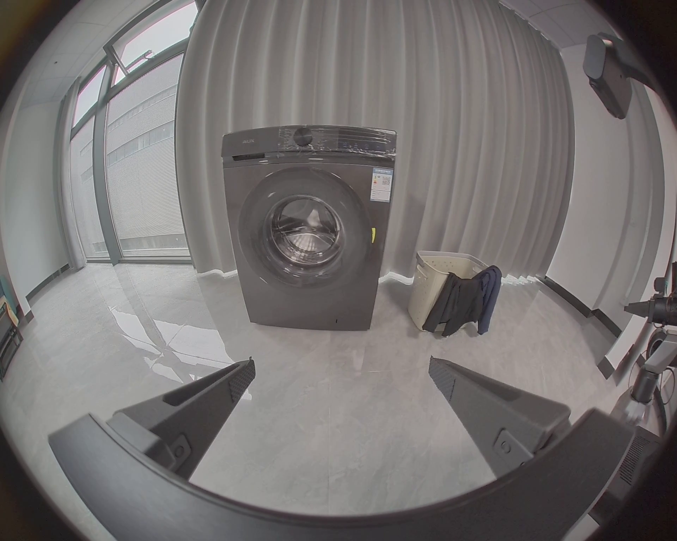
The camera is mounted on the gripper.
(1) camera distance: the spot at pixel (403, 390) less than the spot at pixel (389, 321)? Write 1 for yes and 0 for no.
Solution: 1
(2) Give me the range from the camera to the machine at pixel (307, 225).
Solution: roughly 26.2in
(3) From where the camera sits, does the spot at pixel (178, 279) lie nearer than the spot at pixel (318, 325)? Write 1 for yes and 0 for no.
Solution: 0
